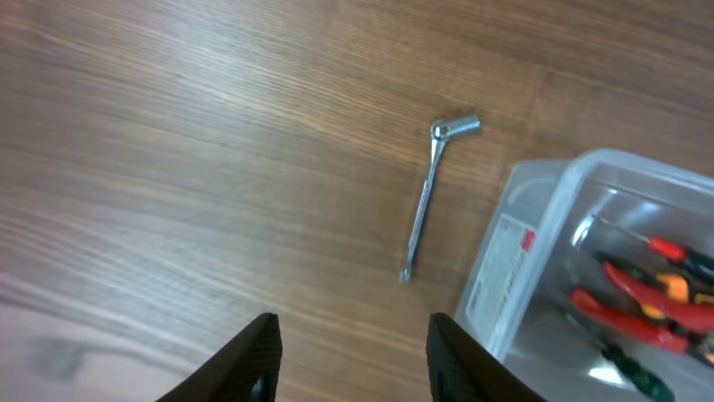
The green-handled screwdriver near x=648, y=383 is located thirty-three centimetres from the end effector's fingertips.
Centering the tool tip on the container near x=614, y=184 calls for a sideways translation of twenty centimetres right.
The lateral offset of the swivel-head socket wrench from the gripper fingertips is seven centimetres right.
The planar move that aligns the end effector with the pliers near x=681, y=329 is twenty-six centimetres right and fourteen centimetres down.
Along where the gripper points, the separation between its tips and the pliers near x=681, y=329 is fourteen centimetres.
